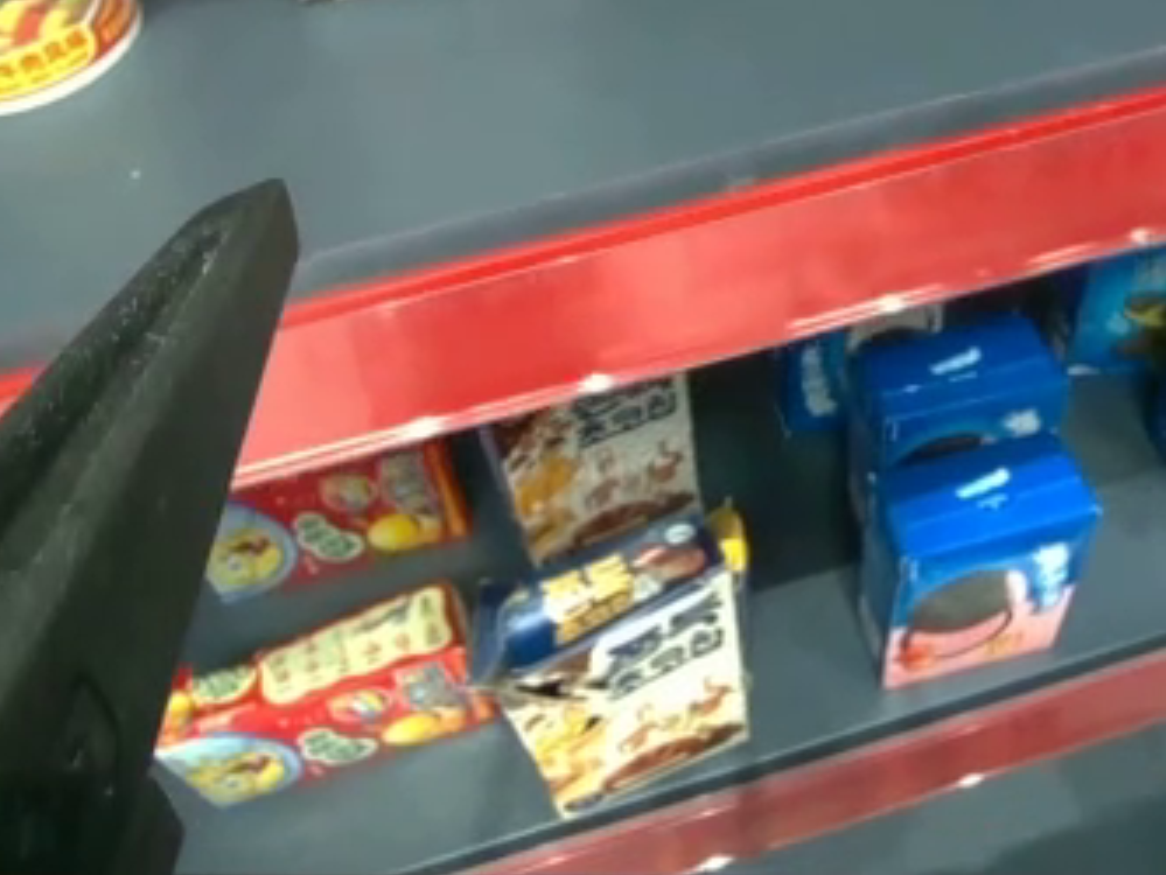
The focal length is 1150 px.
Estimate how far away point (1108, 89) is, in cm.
30.1
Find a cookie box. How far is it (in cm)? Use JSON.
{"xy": [348, 694], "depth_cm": 53.6}
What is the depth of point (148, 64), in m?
0.324
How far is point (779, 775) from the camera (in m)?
0.588
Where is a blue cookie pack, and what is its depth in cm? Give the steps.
Position in the image: (985, 516)
Edges: (861, 586), (1095, 527)
Size in the image = √((1095 - 861)² + (586 - 527)²) = 241 px
Real size ≈ 11.5 cm
Depth = focal length · real size / size in the image = 1150 · 11.5 / 241 = 54.9 cm
